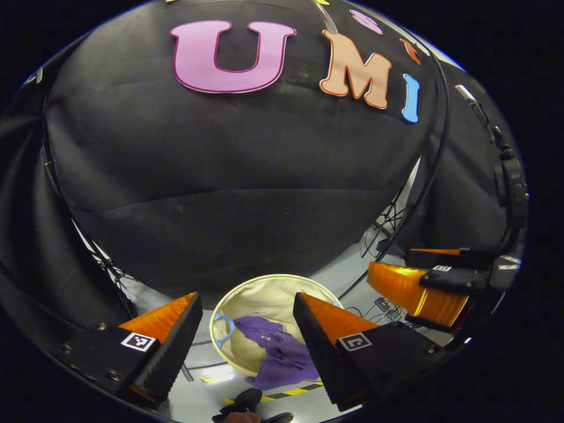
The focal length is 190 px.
distance between the round cream laundry hamper at x=264, y=281 and pixel x=178, y=135 = 47.3cm
pixel x=178, y=135 z distance from camera = 33.6cm
range to pixel x=286, y=276 = 51.0cm
measured depth of the blue handle at x=222, y=335 = 32.3cm
